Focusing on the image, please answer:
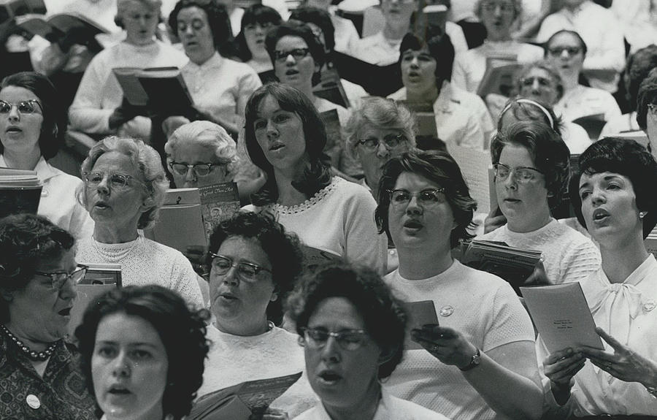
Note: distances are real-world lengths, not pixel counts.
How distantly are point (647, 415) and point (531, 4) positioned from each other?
859 cm

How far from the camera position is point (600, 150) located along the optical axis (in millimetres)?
6468

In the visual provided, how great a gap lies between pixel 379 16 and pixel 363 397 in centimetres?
829

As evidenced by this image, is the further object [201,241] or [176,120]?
[176,120]

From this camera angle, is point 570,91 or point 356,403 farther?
point 570,91

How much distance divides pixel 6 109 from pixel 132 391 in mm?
3784

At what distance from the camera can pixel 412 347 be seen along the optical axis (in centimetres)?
571

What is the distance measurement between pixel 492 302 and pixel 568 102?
608 centimetres

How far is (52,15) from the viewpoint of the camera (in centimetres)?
1150

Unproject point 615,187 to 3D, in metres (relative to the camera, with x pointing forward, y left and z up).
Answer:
(6.37, -0.82, 0.06)

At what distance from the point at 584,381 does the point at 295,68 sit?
3.78 meters

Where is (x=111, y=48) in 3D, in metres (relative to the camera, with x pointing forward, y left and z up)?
(11.27, 1.10, 0.82)

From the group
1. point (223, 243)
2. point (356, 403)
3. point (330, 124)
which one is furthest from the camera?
point (330, 124)

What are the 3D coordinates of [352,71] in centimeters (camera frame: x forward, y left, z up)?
(1122, -12, 70)

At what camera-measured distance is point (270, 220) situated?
6.21 metres

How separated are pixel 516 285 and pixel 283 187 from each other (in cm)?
123

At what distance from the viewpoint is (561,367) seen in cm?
559

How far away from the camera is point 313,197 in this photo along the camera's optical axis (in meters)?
7.30

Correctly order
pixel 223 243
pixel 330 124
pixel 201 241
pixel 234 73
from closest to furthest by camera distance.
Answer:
pixel 223 243
pixel 201 241
pixel 330 124
pixel 234 73

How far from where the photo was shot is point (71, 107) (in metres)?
10.9

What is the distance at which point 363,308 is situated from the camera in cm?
496

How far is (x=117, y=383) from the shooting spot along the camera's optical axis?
4.73 m

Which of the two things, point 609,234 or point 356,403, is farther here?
point 609,234
